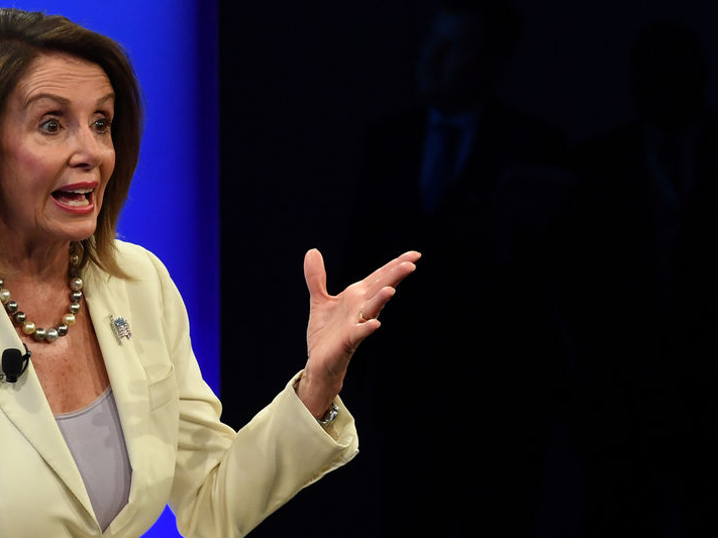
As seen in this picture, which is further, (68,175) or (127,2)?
(127,2)

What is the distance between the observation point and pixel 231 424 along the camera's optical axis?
6058mm

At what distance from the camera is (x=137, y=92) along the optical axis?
3686mm

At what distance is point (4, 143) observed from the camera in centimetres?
324

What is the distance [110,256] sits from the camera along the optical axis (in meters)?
3.66

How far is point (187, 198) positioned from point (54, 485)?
291 cm

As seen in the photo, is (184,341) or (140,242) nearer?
(184,341)

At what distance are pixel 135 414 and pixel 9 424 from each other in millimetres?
367

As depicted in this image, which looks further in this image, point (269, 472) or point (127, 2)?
point (127, 2)

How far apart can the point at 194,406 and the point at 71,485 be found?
0.64 m

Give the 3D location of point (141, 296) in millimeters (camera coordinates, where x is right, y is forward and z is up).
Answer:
(-410, 3719, -51)

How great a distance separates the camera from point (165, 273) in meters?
3.87

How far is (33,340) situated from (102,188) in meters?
0.31

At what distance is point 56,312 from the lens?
351 centimetres

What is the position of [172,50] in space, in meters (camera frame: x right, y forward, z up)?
(-0.55, 5.83, 0.65)

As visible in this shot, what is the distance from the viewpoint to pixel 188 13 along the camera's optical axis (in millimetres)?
5856

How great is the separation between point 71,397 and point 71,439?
0.13m

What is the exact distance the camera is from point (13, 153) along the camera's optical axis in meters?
3.24

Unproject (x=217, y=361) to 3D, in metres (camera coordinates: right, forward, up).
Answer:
(-0.44, 6.14, -0.29)

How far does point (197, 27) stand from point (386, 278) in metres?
2.70

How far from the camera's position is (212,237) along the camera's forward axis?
605cm
